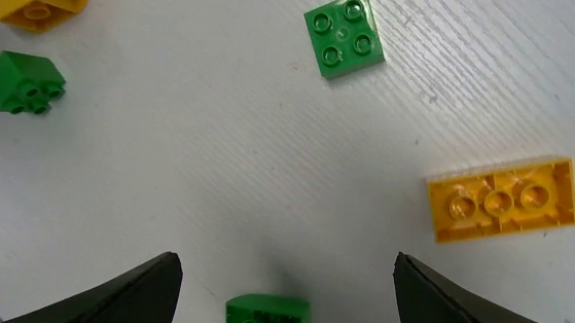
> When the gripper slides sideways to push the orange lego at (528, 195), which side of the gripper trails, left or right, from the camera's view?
left
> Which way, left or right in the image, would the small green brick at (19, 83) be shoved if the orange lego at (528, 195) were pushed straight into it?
left
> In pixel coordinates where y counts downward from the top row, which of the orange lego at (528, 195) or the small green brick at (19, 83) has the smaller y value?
the small green brick
